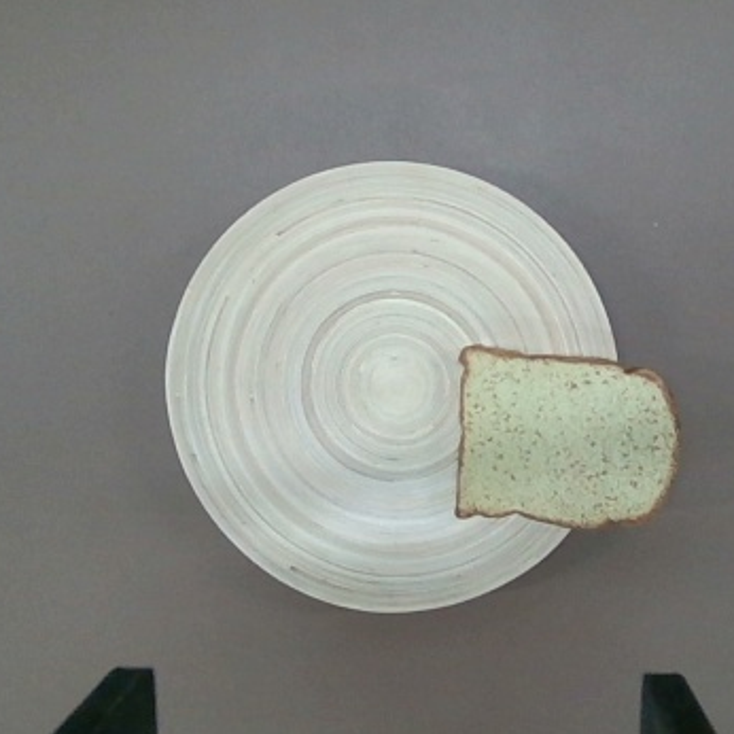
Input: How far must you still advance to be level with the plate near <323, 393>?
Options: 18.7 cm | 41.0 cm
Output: 41.0 cm
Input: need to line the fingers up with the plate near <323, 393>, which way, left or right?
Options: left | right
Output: left
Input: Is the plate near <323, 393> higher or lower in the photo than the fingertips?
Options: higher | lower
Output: higher
